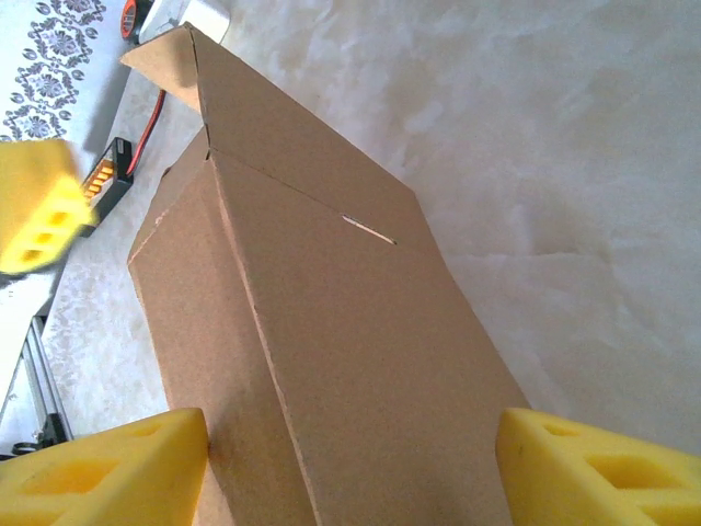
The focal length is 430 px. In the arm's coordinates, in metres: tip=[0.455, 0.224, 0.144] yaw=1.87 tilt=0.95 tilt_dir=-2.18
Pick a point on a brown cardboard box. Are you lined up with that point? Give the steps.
Brown cardboard box: at (310, 317)
Where the gripper would land if it went straight down: (353, 430)
Offset right in the image ≈ -0.007 m
Offset up in the image ≈ 0.025 m
Image right, in the arm's axes = (cos(yaw), sin(yaw)) = (cos(1.87), sin(1.87)) = (-0.295, 0.956)
Image up, in the arm's axes = (-sin(yaw), cos(yaw)) = (-0.956, -0.295)
Move = offset right × image right + offset up × image up = -0.007 × (-0.295, 0.956) + 0.025 × (-0.956, -0.295) = (-0.022, -0.014) m
New position = tip + move = (0.455, 0.224) + (-0.022, -0.014) = (0.433, 0.210) m
Length of the move = √((-0.022)² + (-0.014)²) = 0.026 m
Lined up (within 0.02 m)? 0.026 ≥ 0.02, so no
